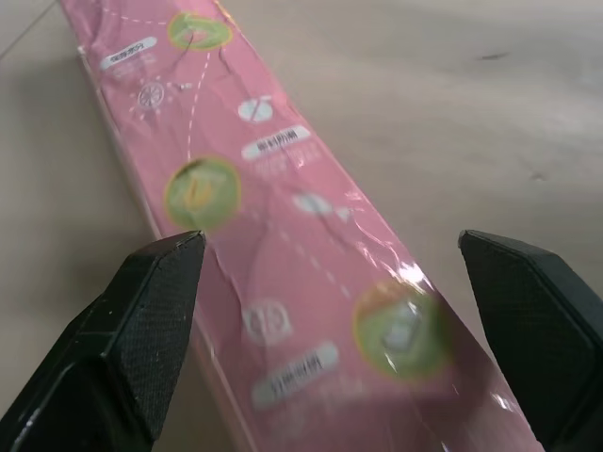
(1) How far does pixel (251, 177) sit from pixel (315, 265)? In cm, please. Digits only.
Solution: 3.5
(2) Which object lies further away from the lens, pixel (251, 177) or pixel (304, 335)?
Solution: pixel (251, 177)
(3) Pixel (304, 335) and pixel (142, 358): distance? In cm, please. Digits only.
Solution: 3.8
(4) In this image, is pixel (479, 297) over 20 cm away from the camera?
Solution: No.
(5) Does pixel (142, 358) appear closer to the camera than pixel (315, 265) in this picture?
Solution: Yes.
